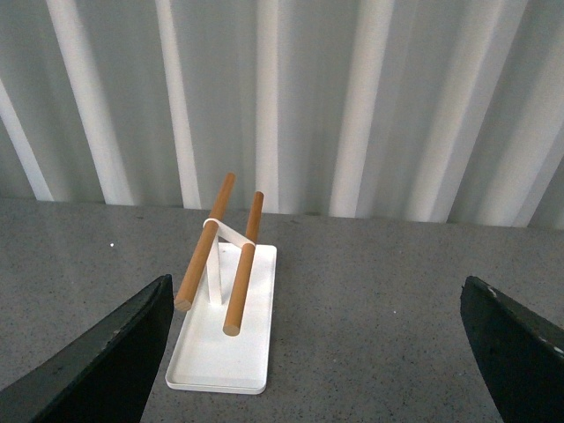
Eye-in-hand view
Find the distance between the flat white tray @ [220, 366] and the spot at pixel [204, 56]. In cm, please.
44.5 cm
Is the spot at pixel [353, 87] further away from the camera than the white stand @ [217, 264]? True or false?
true
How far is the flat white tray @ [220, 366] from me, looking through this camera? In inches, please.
15.5 in
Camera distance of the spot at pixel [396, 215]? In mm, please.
718 mm
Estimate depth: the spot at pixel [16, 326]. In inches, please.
17.0 in
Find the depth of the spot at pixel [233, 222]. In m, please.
0.674 m
